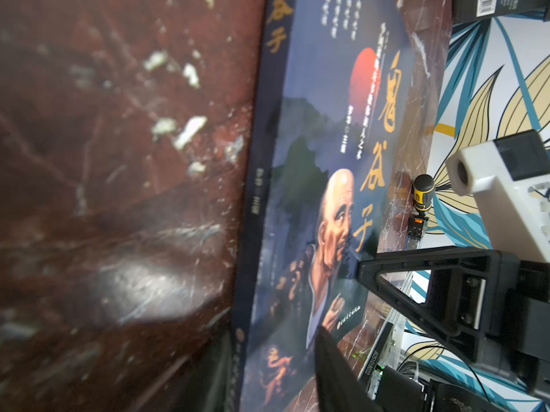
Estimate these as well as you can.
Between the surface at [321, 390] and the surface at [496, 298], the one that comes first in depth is the surface at [321, 390].
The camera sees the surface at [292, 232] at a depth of 0.099 m.
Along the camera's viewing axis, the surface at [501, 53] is 0.397 m out.
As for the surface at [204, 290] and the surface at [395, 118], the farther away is the surface at [395, 118].
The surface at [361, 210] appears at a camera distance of 0.155 m.
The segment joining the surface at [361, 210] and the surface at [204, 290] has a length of 0.112 m.
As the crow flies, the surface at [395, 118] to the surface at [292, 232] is 0.132 m.
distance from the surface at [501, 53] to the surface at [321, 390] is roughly 0.575 m
